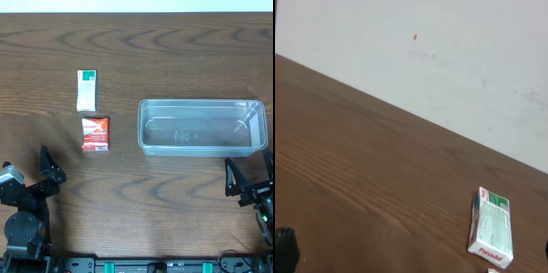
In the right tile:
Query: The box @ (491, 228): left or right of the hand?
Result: right
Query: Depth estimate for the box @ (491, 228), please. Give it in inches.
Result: 13.2
